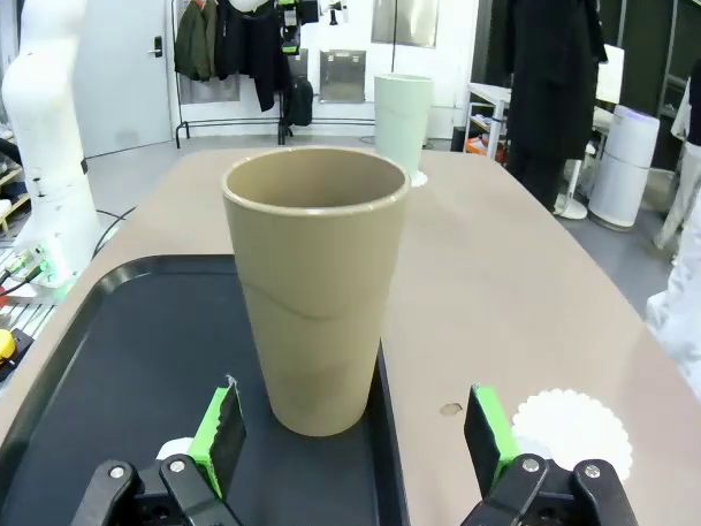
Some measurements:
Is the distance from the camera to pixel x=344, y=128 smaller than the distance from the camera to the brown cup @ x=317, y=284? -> No
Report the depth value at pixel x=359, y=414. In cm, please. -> 25.5 centimeters
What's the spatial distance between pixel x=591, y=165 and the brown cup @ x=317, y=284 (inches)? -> 134.1 inches
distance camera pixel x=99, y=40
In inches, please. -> 116.9 inches
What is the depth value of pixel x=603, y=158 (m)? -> 2.506 meters
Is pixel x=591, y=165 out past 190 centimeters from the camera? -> Yes
